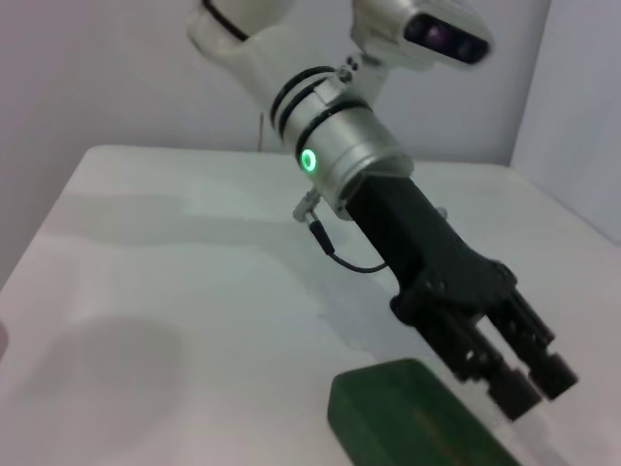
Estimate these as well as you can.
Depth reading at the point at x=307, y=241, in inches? 24.3
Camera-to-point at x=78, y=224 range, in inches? 22.8
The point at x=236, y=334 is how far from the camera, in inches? 18.0
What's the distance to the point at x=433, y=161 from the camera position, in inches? 35.1
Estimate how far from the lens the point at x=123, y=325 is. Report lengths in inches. 17.6
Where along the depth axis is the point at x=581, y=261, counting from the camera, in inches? 26.2
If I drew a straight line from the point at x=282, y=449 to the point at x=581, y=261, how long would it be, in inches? 17.8
